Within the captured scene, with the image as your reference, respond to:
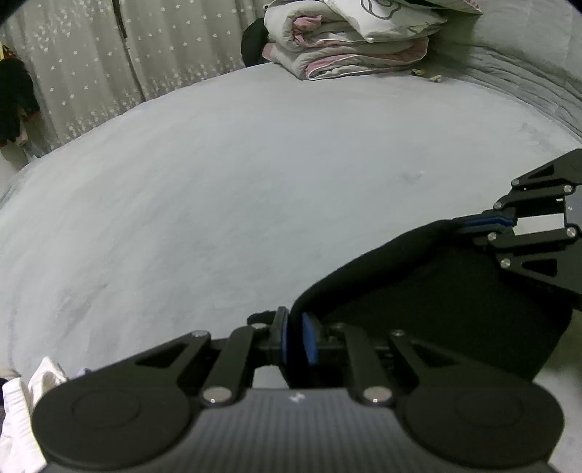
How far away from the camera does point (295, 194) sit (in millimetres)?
302

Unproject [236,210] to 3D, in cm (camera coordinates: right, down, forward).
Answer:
(-6.8, -4.9, 29.6)

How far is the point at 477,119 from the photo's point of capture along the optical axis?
0.42m

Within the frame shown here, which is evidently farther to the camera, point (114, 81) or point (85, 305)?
point (114, 81)

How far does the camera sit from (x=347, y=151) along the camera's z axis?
1.176ft

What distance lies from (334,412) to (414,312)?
0.12 metres

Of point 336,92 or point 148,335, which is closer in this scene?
point 148,335

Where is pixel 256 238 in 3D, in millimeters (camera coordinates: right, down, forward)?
(-39, -16, 262)

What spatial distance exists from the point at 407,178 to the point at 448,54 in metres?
0.82

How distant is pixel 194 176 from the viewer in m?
0.37

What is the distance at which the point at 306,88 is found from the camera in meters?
0.65

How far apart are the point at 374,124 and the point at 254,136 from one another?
0.21 meters

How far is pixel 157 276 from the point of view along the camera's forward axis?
0.801ft

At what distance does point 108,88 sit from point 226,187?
2302 mm

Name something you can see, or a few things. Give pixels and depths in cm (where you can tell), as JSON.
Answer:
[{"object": "black garment", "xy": [436, 298], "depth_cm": 16.2}, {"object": "pillow", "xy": [388, 22]}, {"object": "grey bed", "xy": [254, 181], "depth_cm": 33.3}]

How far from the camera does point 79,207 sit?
392 millimetres

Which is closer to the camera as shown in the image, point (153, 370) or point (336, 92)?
point (153, 370)

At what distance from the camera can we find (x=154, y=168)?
425 millimetres
